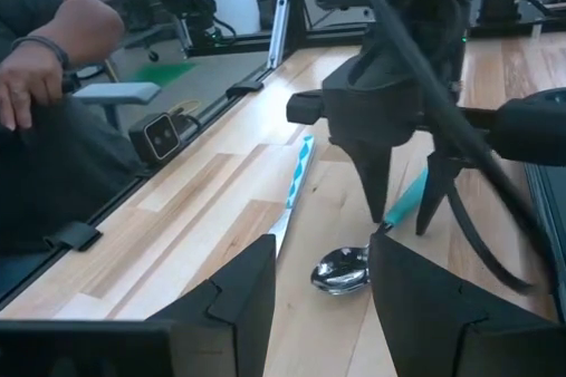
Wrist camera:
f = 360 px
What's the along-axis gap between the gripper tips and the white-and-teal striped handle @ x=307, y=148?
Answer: About 11.2 inches, forward only.
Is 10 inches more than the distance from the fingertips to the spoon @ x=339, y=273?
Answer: Yes
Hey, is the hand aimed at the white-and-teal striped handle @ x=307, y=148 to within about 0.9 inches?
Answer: No
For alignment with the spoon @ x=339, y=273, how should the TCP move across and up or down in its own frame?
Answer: The in-plane displacement from the gripper axis to the spoon @ x=339, y=273 amounts to 0.9 inches right and 3.2 inches down.
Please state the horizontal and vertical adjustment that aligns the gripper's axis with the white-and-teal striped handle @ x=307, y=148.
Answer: It's 0.4 inches right and 1.7 inches down in the gripper's frame.
